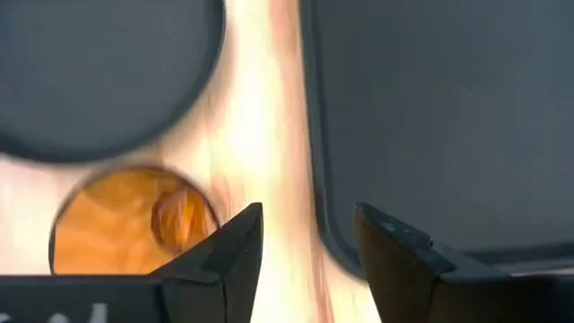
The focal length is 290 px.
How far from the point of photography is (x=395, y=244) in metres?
0.075

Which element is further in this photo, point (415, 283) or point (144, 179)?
point (144, 179)

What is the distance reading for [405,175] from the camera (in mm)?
277

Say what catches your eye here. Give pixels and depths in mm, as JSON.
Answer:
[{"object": "plate", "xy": [148, 67], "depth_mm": 260}]

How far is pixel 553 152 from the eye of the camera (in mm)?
290

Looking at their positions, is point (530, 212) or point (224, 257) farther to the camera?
point (530, 212)

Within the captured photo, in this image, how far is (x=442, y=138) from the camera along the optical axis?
0.281m

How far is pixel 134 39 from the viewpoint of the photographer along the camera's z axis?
0.261 m

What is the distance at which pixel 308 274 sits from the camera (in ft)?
0.903

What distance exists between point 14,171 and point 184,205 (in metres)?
0.151

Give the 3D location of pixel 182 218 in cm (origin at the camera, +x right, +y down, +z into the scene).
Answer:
(-9.3, 5.0, 26.3)

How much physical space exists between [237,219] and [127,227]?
21.5 cm

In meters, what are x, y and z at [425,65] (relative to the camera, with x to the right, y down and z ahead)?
(0.137, -0.095, 0.283)

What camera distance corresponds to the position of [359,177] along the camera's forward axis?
273 mm

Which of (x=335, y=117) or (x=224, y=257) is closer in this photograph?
(x=224, y=257)

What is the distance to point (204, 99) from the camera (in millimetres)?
268

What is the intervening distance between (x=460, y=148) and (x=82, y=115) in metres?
0.351

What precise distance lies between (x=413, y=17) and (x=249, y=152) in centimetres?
20.8
